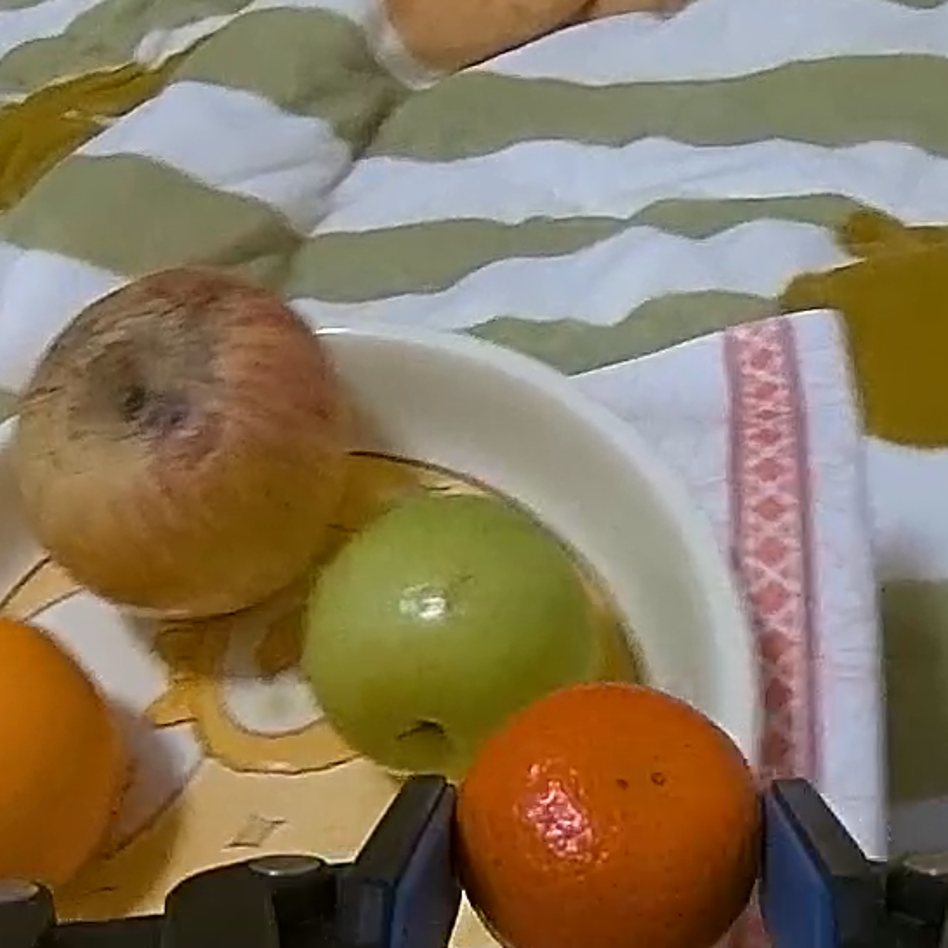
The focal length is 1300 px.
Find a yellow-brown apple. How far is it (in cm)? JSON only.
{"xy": [181, 440], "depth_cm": 23.5}
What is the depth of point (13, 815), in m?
0.215
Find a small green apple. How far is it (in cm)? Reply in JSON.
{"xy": [452, 612], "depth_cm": 22.4}
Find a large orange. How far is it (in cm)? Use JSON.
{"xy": [605, 815], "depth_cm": 13.0}
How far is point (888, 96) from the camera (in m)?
0.677
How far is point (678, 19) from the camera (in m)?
0.754
